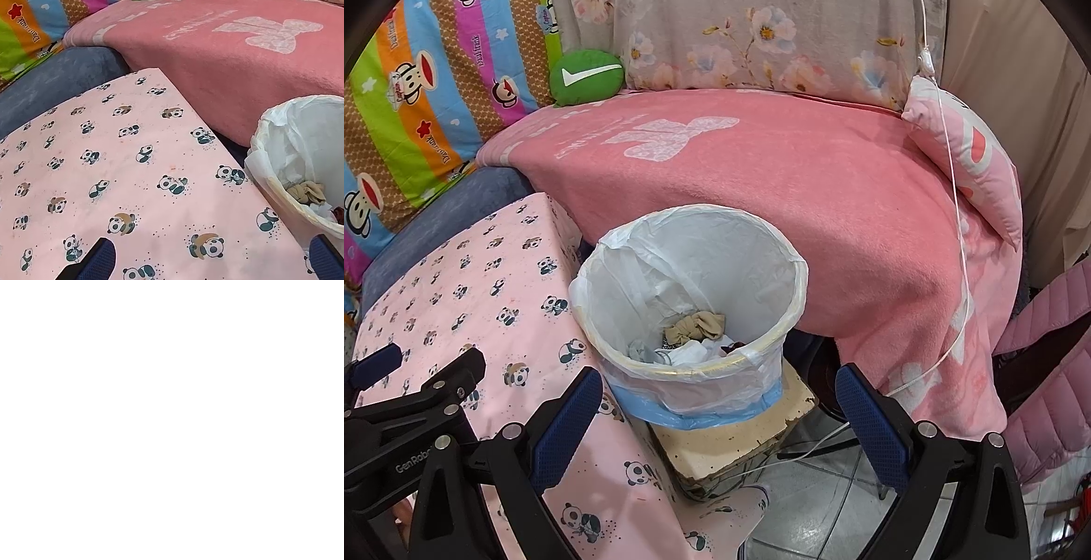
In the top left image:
depth of the point at [142, 264] 214 mm
Checking: how far is the point at [218, 89] from my camera right now? 517 mm
The pink panda-print table cover seen at [114, 187] — depth? 297 mm
